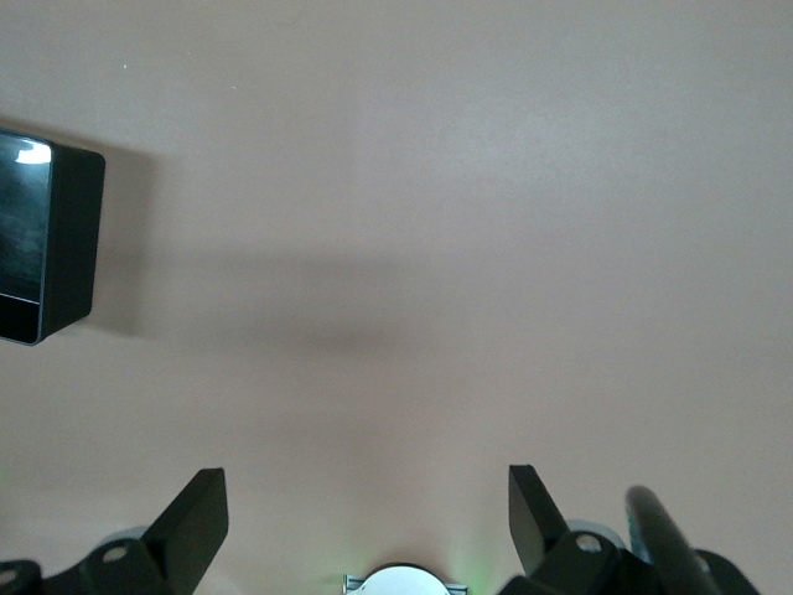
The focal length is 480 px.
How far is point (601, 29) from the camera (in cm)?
54.6
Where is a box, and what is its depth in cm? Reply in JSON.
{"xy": [51, 182], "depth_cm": 51.8}
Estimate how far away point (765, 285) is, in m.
0.60
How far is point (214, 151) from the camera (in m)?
0.60
